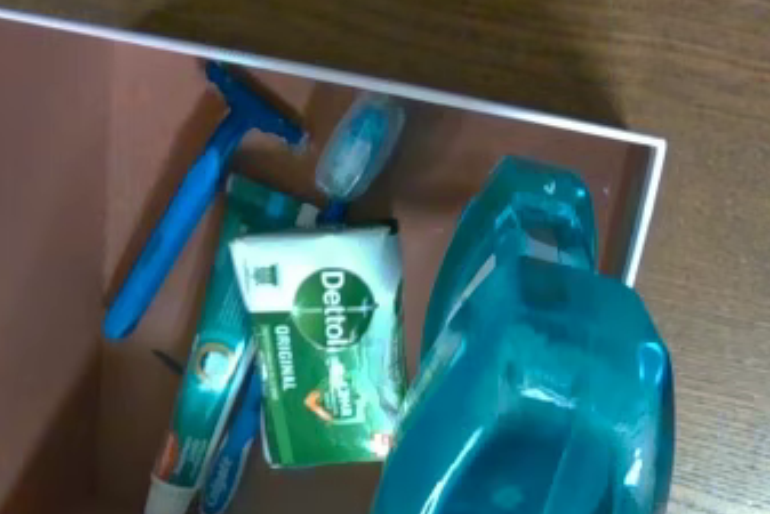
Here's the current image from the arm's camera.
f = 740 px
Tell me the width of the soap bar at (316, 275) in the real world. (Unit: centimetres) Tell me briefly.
For the soap bar at (316, 275), the width is 4.9 cm.
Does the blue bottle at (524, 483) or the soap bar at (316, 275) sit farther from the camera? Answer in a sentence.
Measured from the camera, the farther of the blue bottle at (524, 483) and the soap bar at (316, 275) is the soap bar.
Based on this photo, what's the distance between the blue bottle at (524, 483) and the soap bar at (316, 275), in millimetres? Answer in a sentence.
The segment joining the blue bottle at (524, 483) and the soap bar at (316, 275) has a length of 175 mm.
